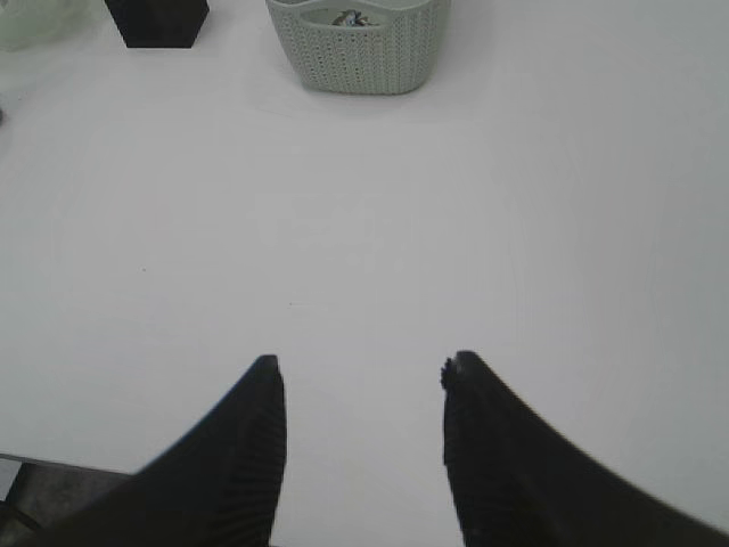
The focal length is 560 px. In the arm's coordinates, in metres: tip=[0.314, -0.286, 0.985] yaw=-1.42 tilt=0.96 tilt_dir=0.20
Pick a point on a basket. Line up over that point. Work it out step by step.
Basket: at (359, 45)
Going straight down, the gripper lands at: (383, 500)
Gap right in the image ≈ -0.007 m
Gap up in the image ≈ 0.337 m
Image right, in the arm's axes = (cos(yaw), sin(yaw)) = (cos(-1.42), sin(-1.42)) = (0.150, -0.989)
Image up, in the arm's axes = (-sin(yaw), cos(yaw)) = (0.989, 0.150)
Move = gap right × image right + gap up × image up = -0.007 × (0.150, -0.989) + 0.337 × (0.989, 0.150) = (0.332, 0.057) m
Goal = tip + move = (0.314, -0.286) + (0.332, 0.057) = (0.646, -0.229) m
Length of the move = √(0.332² + 0.057²) = 0.337 m
Lined up before the move (within 0.02 m)? 0.337 ≥ 0.02, so no
